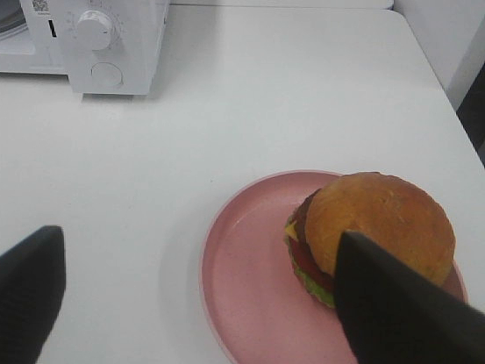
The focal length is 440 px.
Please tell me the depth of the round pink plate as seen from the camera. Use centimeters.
33.2
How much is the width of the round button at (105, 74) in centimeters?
3.4
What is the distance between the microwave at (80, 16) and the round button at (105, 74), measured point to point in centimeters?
7.5
